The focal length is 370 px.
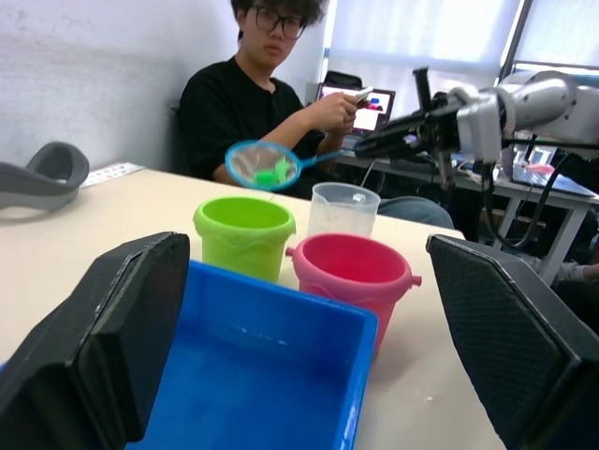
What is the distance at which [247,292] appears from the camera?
1.068 ft

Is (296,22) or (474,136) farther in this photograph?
(296,22)

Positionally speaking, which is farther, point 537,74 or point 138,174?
point 138,174

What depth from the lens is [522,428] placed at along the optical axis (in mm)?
65

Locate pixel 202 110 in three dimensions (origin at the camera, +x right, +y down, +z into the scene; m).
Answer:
(-0.243, -0.297, 0.957)

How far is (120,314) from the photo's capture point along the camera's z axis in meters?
0.062

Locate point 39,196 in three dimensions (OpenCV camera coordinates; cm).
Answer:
(-41.8, -4.5, 59.7)

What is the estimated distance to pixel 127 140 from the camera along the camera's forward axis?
2.966 ft

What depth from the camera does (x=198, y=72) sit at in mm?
993

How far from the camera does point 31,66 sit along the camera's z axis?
658mm

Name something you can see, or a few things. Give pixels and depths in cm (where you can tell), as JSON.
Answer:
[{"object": "seated person", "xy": [272, 95], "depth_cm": 107.0}, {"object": "clear cup", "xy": [343, 207]}]

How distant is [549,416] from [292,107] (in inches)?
45.29

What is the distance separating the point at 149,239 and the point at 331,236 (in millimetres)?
341

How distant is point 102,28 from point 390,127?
0.726 metres

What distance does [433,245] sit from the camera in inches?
3.98

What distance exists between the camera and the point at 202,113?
3.140 ft

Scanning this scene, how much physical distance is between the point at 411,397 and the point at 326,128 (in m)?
0.731

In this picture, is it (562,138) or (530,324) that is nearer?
(530,324)
